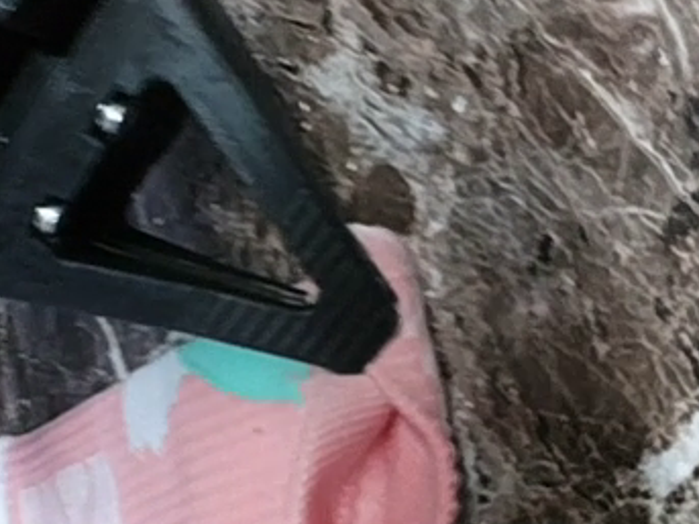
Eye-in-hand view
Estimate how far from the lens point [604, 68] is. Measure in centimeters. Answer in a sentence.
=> Along the camera's viewing axis, point [604, 68] is 12.1 centimeters out.
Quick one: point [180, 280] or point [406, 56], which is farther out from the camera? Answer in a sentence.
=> Depth comparison of point [406, 56] and point [180, 280]: the farther is point [406, 56].
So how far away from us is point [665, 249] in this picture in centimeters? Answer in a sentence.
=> Measured from the camera, point [665, 249] is 11.4 centimeters away.
